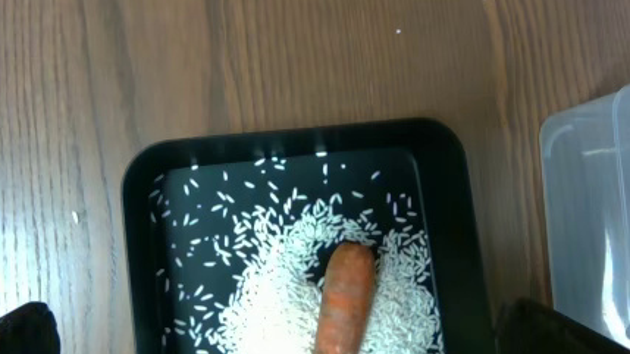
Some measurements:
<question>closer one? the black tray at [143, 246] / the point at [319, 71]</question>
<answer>The black tray at [143, 246]</answer>
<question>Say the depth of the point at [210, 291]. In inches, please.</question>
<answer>10.6 inches</answer>
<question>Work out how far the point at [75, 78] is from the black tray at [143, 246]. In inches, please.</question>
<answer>4.2 inches</answer>
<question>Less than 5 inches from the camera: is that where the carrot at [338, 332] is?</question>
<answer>No</answer>
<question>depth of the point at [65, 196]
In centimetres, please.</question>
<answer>25.7 centimetres</answer>
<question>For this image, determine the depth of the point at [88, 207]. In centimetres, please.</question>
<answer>26.0 centimetres</answer>
